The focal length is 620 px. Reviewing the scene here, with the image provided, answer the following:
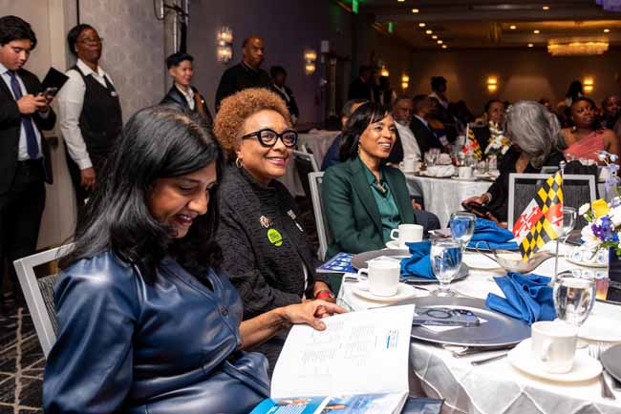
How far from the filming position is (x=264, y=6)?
9539 millimetres

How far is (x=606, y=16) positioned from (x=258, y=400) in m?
14.5

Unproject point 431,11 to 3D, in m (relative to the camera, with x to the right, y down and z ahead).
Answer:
(2.70, -4.36, 13.82)

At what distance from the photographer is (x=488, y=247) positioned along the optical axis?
2213 millimetres

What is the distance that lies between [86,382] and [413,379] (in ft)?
2.38

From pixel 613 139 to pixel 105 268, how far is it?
196 inches

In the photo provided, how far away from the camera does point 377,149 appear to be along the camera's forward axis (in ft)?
9.85

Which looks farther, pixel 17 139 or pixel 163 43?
pixel 163 43

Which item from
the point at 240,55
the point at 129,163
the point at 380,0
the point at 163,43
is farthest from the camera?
the point at 380,0

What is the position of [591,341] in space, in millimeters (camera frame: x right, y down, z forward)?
(601, 287, 1322)

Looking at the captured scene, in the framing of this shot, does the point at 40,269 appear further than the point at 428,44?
No

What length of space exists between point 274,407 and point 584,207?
117 cm

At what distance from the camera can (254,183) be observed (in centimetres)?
207

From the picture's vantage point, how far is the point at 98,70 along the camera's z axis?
191 inches

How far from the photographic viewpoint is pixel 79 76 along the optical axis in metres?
4.63

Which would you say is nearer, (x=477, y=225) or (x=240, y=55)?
(x=477, y=225)

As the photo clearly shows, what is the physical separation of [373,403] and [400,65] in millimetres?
19932

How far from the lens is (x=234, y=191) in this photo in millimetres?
1989

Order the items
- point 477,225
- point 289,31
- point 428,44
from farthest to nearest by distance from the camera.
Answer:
point 428,44
point 289,31
point 477,225

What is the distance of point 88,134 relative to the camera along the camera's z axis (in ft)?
15.4

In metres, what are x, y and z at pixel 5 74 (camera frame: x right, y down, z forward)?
(-1.89, -0.82, 3.84)

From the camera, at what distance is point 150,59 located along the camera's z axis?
6.27 meters

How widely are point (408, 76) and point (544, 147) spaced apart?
18622 millimetres
